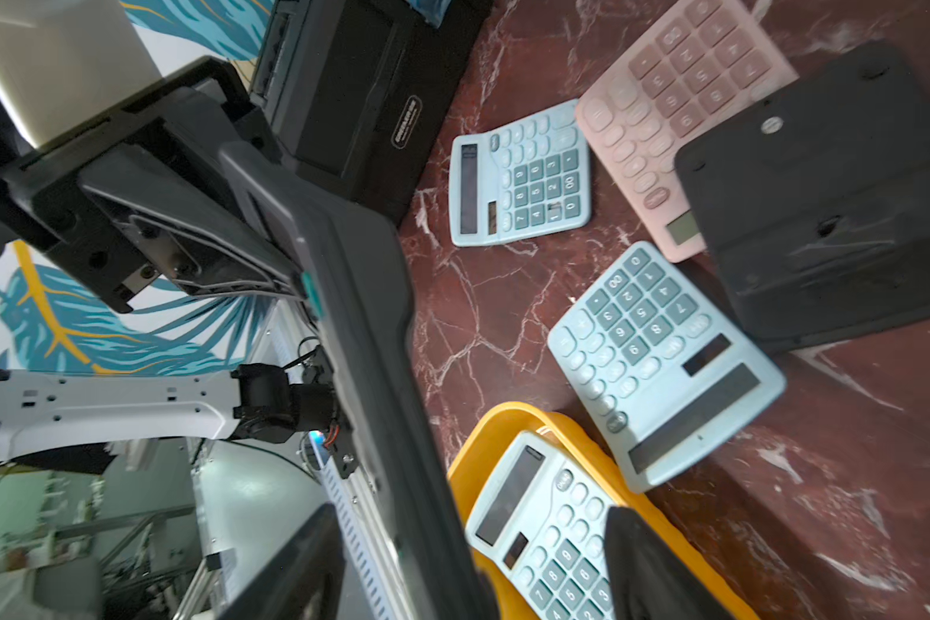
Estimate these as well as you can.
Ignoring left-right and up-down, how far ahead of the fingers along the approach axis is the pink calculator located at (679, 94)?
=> roughly 25.3cm
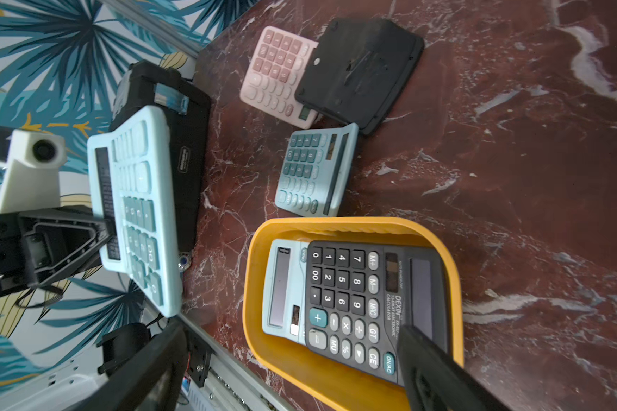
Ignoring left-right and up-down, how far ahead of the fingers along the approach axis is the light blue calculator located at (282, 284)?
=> roughly 17.8cm
